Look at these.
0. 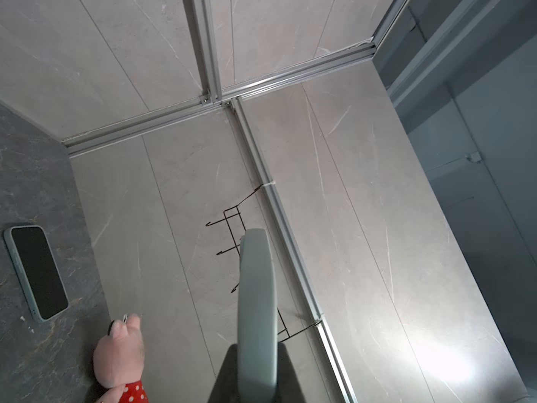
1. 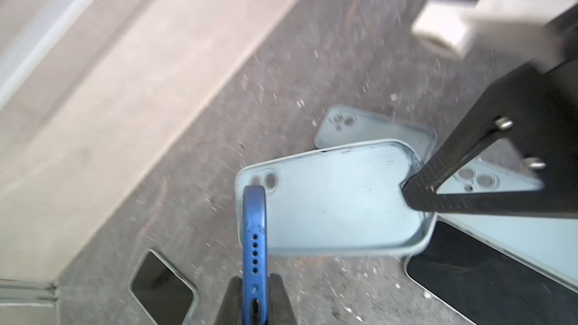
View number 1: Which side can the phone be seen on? Left
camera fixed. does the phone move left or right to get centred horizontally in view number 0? Right
